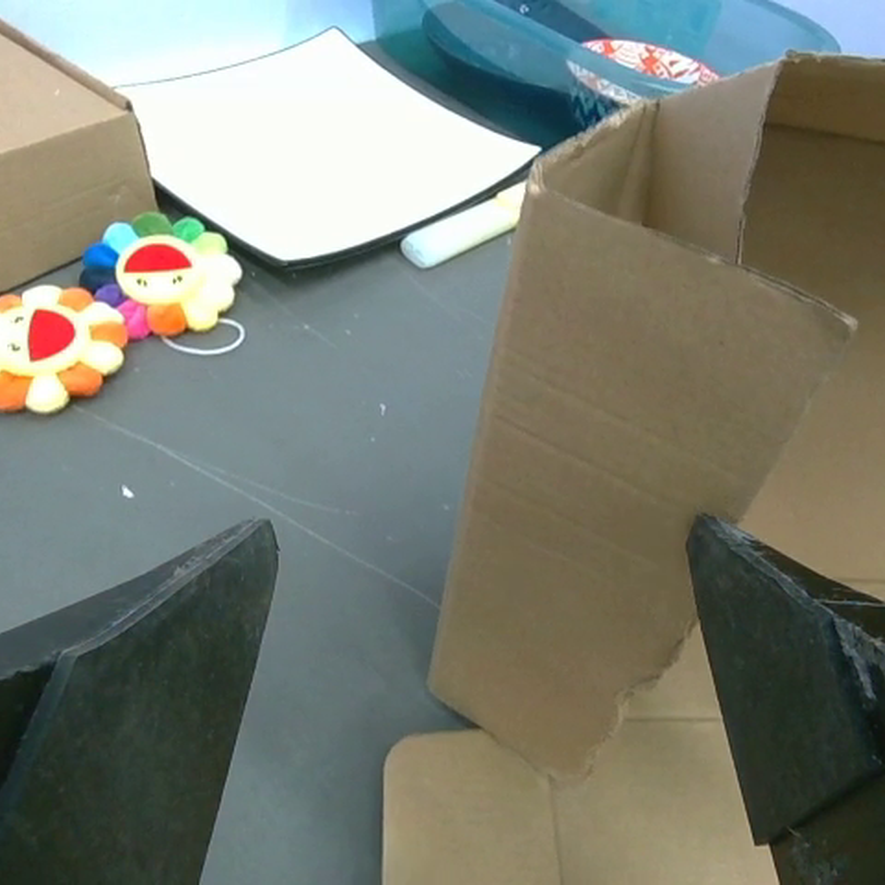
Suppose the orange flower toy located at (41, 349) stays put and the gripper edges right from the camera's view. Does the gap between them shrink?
no
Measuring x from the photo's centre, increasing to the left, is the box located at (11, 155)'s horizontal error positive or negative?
positive
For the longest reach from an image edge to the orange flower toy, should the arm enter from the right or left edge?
right
